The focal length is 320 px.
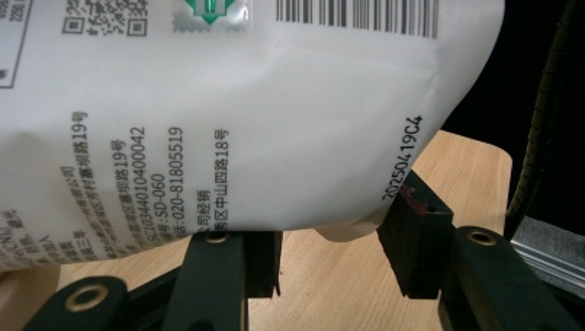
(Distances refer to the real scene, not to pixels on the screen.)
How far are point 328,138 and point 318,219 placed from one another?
0.021 metres

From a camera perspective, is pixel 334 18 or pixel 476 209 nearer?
pixel 334 18

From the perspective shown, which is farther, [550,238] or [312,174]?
[550,238]

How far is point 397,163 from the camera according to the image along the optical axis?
7.0cm

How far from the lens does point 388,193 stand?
7.6 centimetres

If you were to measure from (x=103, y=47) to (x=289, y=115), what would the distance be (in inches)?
1.73

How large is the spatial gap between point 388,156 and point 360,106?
0.045 ft

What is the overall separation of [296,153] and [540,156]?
0.214 m

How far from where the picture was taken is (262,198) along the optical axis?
0.223 feet

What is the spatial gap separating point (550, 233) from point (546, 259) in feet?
0.477

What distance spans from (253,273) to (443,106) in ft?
0.189

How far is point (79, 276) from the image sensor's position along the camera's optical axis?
192 millimetres

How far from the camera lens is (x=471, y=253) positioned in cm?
6.4

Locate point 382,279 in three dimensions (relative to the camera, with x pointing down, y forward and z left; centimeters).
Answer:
(7.2, 19.8, -5.7)

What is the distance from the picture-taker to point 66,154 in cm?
6.9

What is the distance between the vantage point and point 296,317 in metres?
0.176

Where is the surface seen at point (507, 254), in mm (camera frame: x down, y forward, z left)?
(19, 64, -45)

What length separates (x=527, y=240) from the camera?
106.3 centimetres

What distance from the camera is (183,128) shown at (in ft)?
0.194

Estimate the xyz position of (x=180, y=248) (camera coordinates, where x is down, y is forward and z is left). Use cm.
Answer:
(5.6, 21.3, 7.5)

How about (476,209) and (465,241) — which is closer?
(465,241)

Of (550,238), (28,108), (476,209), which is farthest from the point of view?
(550,238)

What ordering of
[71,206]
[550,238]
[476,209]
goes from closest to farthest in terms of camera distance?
[71,206] → [476,209] → [550,238]
